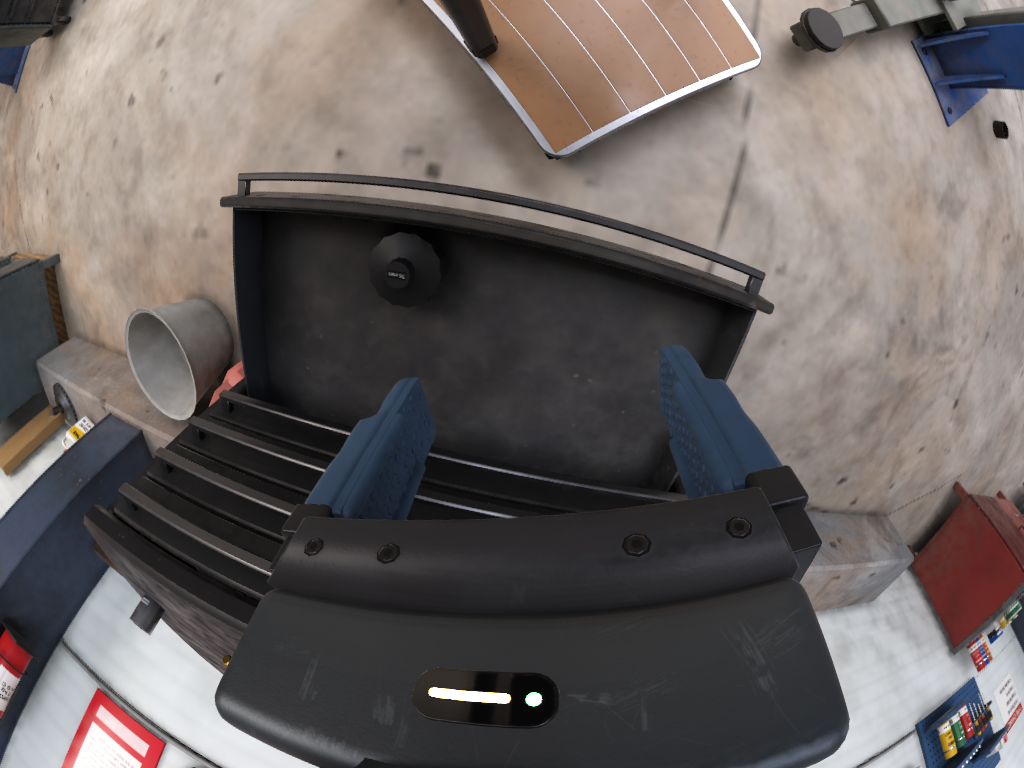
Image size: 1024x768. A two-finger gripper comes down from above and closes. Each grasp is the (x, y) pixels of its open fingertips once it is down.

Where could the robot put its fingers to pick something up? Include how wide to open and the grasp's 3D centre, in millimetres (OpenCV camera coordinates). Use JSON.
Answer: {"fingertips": [[379, 238], [437, 296]], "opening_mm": 90, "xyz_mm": [-109, -123, 384]}

